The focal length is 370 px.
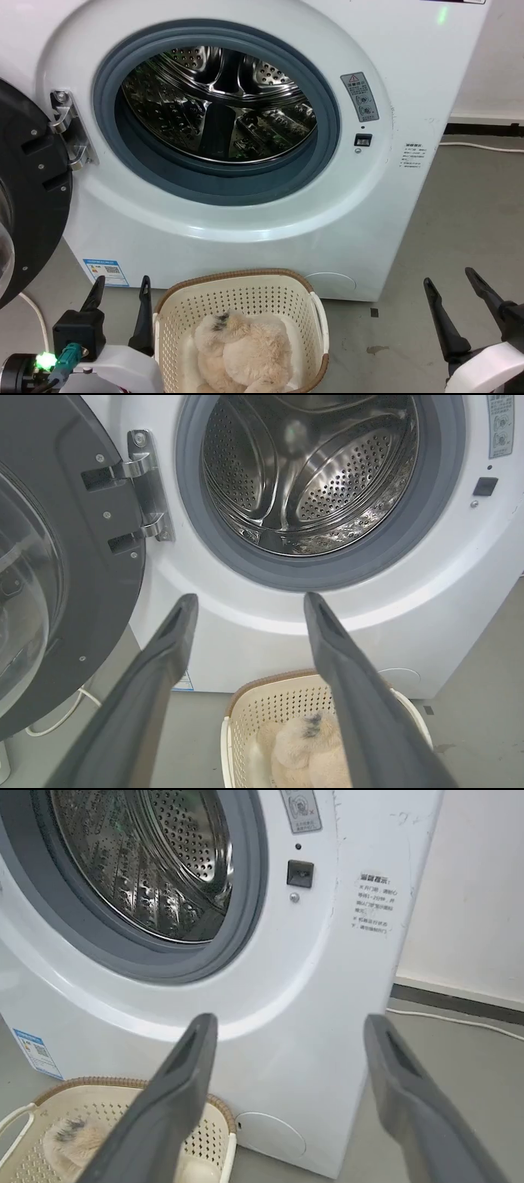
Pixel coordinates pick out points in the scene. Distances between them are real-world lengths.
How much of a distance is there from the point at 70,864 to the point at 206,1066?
1.724ft

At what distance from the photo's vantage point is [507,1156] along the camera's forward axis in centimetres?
59.7

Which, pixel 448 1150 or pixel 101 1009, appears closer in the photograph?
pixel 448 1150

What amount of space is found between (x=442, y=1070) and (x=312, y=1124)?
0.414 m

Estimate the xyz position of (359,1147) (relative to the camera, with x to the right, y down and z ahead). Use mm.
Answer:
(168, 282, 624)

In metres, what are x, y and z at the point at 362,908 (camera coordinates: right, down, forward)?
(0.080, -0.062, 0.296)

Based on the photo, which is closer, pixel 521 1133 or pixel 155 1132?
pixel 155 1132

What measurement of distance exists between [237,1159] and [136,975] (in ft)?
1.148

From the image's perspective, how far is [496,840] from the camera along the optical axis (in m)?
0.682

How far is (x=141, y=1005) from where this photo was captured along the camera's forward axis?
0.509 meters

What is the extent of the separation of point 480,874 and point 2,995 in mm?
894

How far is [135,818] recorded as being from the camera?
582 mm

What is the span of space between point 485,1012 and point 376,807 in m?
0.788

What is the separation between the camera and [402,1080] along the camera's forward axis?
0.083 metres

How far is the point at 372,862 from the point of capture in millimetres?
275

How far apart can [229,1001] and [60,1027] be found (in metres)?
0.322

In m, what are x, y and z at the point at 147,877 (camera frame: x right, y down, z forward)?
(-0.186, -0.175, 0.613)

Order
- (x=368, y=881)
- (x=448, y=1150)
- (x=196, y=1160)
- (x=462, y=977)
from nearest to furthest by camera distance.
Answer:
1. (x=448, y=1150)
2. (x=368, y=881)
3. (x=196, y=1160)
4. (x=462, y=977)

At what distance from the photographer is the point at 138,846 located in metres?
0.599

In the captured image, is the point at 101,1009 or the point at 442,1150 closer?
the point at 442,1150

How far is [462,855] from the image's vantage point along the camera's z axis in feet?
2.361

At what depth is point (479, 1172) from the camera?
0.199 ft

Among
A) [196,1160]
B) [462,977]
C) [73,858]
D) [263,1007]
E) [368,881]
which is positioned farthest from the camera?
[462,977]
